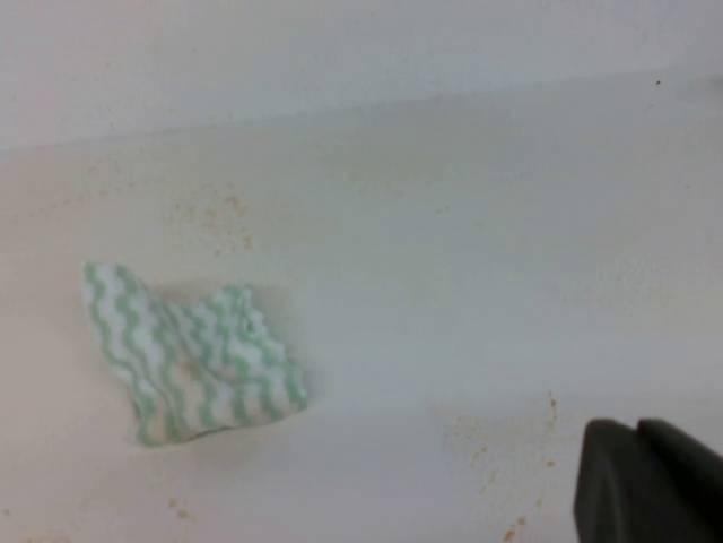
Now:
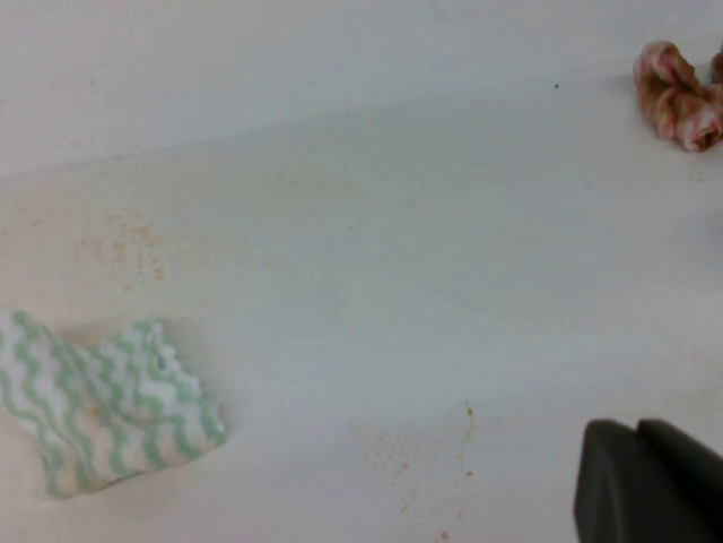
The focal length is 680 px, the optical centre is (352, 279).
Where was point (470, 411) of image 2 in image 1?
[553, 402]
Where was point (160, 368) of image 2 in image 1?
[249, 331]
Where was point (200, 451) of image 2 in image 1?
[283, 414]
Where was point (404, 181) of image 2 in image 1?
[495, 168]
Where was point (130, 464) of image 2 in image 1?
[218, 418]
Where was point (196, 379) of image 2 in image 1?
[281, 345]
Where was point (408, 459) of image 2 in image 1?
[487, 443]
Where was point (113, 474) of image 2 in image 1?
[202, 426]
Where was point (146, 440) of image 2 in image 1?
[234, 398]
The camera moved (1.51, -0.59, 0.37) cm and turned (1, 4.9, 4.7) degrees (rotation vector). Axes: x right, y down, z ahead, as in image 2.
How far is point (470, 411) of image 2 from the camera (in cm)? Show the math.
Match in image 1: (553, 402)
Lens distortion: small
With the camera's turn undone = (553, 402) rotated by (-1, -4.9, -4.7) degrees = (501, 397)
Shift in x = 501 - 470 = 31 px
Pixels from centre = 501 - 352 = 149 px
Depth = (focal length * move right - pixels from centre * move ahead) / shift = (680 * 1.51 - 149 * 0.37) / 31 = (1026.8 - 55.13) / 31 = 971.67 / 31 = 31.3 cm
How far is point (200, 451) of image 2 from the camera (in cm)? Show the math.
Match in image 1: (283, 414)
Lens distortion: small
With the camera's turn undone = (283, 414) rotated by (-1, -4.9, -4.7) degrees = (235, 436)
Shift in x = 235 - 200 = 35 px
Pixels from centre = 235 - 352 = -117 px
Depth = (focal length * move right - pixels from centre * move ahead) / shift = (680 * 1.51 - (-117) * 0.37) / 35 = (1026.8 - (-43.29)) / 35 = 1070.09 / 35 = 30.6 cm
